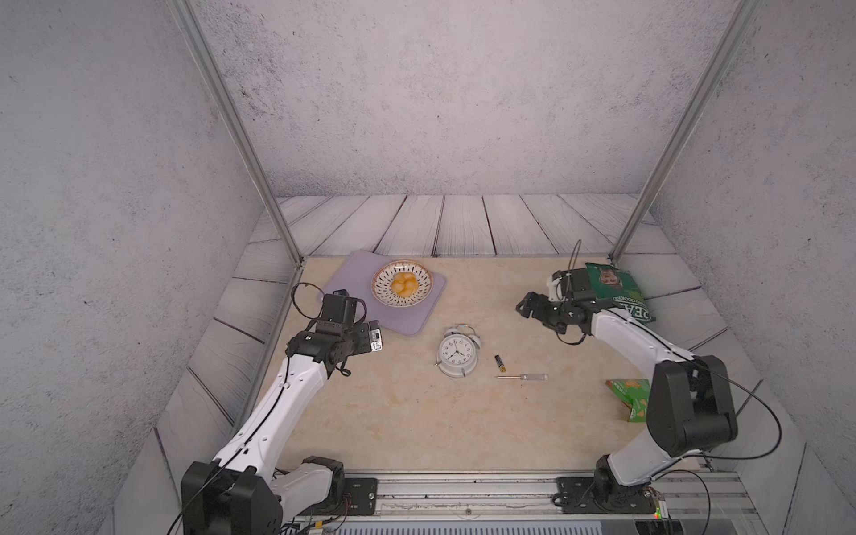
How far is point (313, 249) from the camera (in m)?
1.255
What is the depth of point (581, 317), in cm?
67.2
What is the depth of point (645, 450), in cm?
55.0
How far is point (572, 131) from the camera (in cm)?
92.6
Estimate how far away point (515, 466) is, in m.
0.792
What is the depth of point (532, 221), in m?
1.151
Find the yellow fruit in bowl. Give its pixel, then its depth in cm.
(405, 284), 110.6 cm
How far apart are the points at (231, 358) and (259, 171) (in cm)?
53.6
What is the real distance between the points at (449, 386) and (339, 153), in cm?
73.1
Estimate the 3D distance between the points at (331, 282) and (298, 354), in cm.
64.7
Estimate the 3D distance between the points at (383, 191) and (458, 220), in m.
0.266
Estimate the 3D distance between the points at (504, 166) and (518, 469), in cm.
81.4
